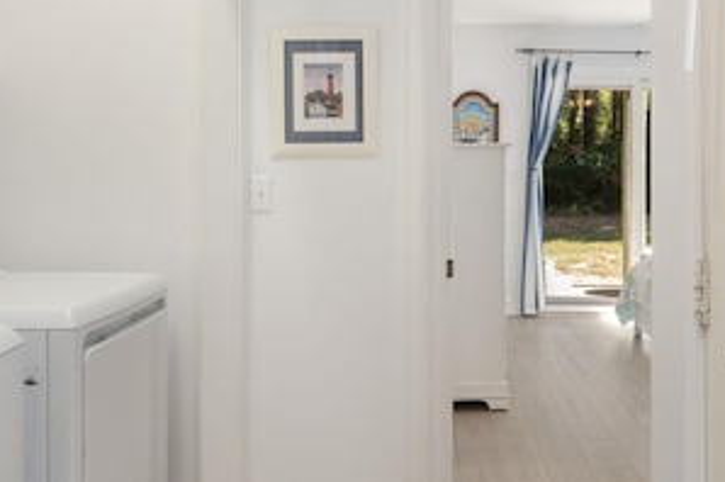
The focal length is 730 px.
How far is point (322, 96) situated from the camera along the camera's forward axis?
249cm

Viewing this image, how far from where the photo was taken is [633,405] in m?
4.15

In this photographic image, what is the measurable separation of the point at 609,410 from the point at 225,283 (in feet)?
8.42

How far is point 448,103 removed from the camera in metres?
2.47

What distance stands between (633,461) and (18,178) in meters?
2.79

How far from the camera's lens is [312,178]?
2.55 m

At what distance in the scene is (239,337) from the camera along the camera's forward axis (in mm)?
2536

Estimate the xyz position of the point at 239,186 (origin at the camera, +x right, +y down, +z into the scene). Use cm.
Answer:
(-40, -19, 248)

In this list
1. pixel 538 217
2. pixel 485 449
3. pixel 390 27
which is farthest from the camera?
pixel 538 217

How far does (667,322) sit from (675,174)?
0.97 feet

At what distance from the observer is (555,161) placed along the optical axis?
7.16 metres

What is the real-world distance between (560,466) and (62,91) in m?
2.58

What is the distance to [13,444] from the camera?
5.46 feet

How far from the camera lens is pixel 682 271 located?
1319 millimetres

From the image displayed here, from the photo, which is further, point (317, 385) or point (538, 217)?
point (538, 217)

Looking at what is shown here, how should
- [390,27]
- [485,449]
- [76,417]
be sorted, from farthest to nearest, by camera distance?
[485,449]
[390,27]
[76,417]

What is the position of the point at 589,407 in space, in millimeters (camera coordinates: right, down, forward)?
(1307, 934, 4170)

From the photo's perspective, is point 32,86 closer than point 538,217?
Yes

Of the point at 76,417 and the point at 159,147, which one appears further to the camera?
the point at 159,147

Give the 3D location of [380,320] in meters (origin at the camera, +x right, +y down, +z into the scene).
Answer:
(0.07, 0.26, 2.58)

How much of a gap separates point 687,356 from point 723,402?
0.13 metres

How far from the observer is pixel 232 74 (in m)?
2.43

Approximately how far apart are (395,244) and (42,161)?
1.20 meters
